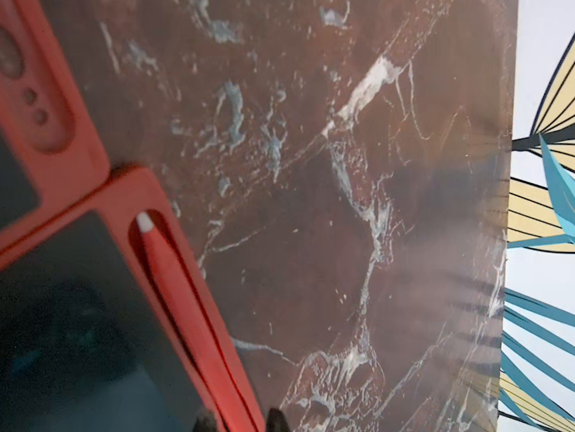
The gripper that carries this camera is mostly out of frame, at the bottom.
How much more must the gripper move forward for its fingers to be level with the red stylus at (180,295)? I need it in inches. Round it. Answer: 1
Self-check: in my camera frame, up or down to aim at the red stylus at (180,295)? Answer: up
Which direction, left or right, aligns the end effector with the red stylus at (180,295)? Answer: left
